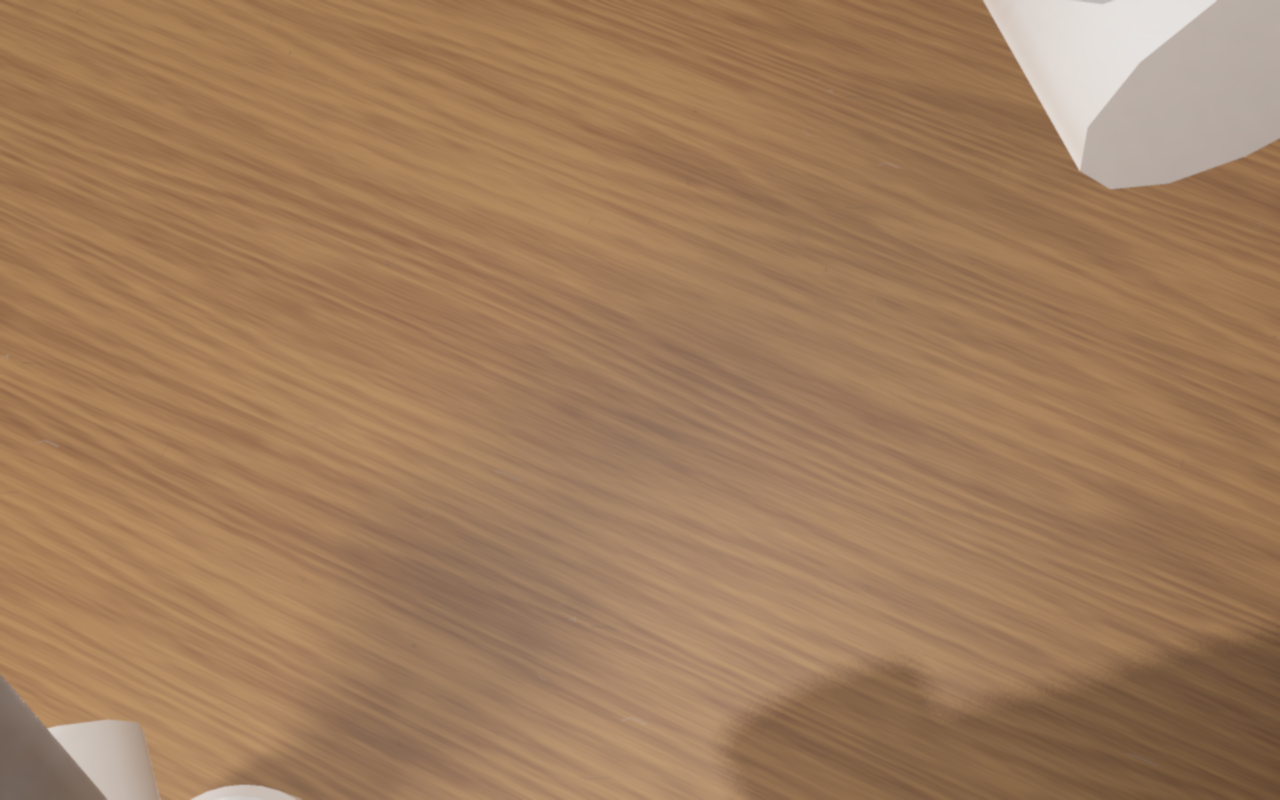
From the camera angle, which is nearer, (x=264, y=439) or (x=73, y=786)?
(x=73, y=786)

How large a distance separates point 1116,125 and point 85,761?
0.837ft

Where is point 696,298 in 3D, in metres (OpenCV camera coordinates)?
(0.023, -0.042, 0.554)

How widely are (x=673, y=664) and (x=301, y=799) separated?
0.141 m

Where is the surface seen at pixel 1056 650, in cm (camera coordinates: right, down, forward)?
(15.4, 9.3, 50.0)

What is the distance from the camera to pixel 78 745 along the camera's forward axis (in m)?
0.302

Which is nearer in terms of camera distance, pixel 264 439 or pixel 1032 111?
pixel 264 439

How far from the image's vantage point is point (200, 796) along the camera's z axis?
1.490ft

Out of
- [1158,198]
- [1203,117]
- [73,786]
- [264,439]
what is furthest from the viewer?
[1158,198]

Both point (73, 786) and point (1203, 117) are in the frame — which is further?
point (73, 786)

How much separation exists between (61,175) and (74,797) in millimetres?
416

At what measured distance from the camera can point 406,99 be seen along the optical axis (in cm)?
59.0

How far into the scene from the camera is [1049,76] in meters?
0.168

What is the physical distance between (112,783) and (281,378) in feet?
0.848

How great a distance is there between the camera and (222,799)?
1.478 ft

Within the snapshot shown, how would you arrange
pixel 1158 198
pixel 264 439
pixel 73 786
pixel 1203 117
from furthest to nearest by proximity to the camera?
pixel 1158 198, pixel 264 439, pixel 73 786, pixel 1203 117

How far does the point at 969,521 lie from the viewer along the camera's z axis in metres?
0.518

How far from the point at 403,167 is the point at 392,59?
0.056m

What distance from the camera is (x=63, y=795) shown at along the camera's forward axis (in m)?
0.215

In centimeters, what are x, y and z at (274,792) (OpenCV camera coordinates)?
(-12.3, 13.2, 45.4)

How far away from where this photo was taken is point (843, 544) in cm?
51.6

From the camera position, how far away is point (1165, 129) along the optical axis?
0.561 ft
